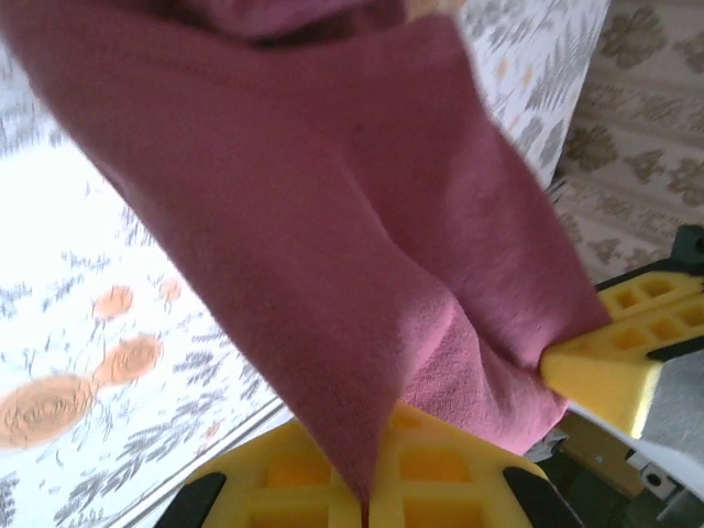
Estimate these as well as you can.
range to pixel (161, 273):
20.6 centimeters
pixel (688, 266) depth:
17.3 centimeters
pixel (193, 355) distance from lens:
24.6 centimeters
